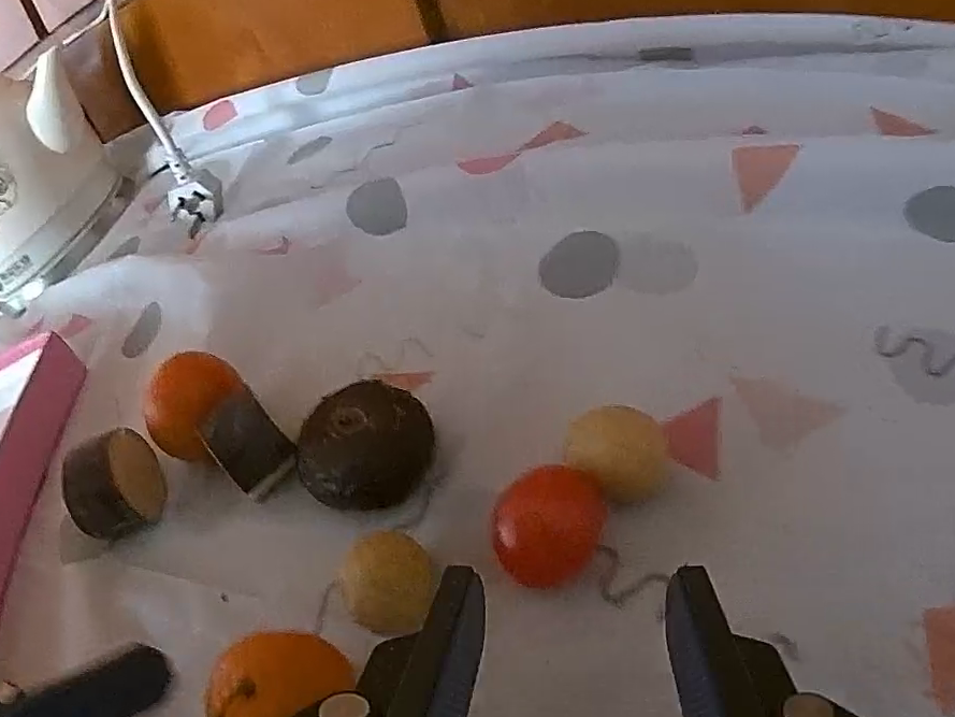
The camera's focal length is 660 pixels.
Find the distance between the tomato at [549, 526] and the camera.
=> around 6.0 inches
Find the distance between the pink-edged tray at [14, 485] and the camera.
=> around 8.2 inches
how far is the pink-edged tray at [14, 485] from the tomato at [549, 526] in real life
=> around 9.5 inches
